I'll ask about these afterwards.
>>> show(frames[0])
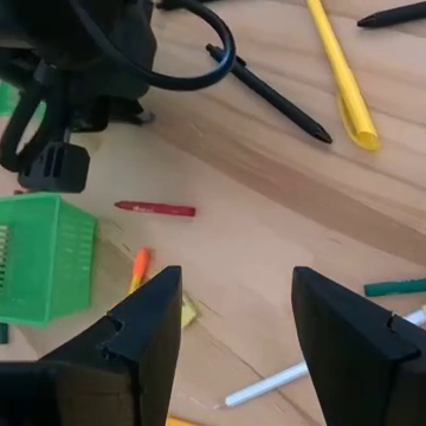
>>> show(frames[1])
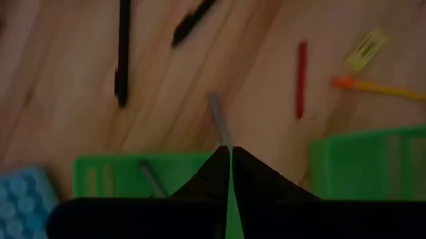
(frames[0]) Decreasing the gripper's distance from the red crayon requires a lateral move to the left.
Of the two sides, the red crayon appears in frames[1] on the right.
